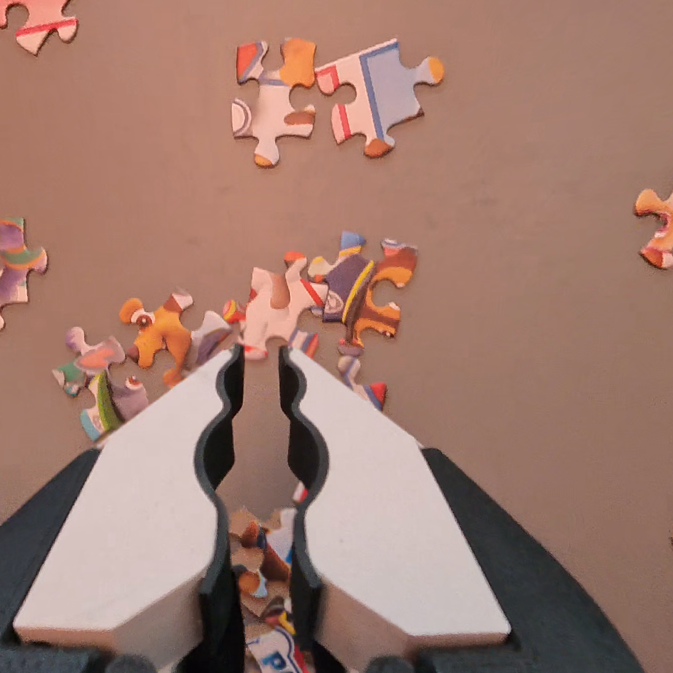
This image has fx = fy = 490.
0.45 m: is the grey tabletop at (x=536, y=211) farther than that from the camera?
no
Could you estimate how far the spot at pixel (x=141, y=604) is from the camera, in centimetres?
Roughly 5.8 cm.
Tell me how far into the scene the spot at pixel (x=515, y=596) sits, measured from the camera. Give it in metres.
The camera is 0.068 m from the spot at pixel (x=515, y=596).
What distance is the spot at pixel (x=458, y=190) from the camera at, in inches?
Roughly 8.9 in from the viewpoint.
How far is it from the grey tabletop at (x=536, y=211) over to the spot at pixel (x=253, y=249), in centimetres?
roughly 11.7 cm
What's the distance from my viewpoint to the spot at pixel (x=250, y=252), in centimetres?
The depth is 22.0 cm.
